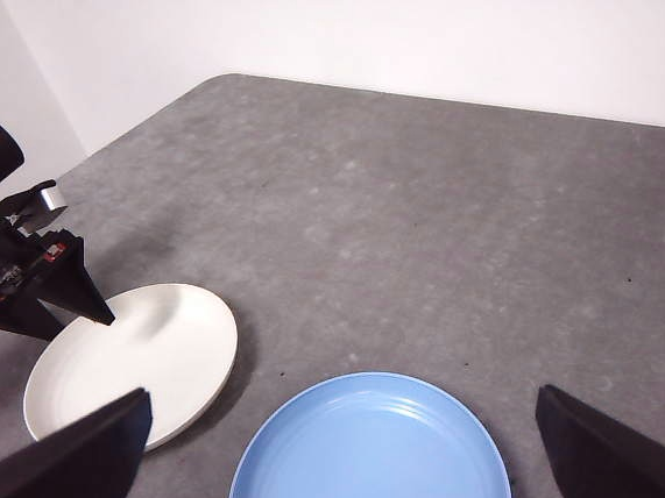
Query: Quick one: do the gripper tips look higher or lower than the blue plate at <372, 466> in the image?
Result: The gripper tips are higher in the image.
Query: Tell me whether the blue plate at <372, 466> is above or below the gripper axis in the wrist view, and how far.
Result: Should be 20.8 cm down.
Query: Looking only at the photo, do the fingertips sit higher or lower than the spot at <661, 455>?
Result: In the photo, the fingertips appear higher than the spot at <661, 455>.
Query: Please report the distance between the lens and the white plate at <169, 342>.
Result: Approximately 52.2 cm.
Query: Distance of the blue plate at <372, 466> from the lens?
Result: Roughly 40.3 cm.
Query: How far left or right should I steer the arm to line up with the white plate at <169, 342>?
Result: It's 17.3 cm left.
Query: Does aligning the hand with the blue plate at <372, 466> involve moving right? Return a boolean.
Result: True
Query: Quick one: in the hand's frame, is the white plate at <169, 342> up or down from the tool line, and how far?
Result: Go 17.7 cm down.
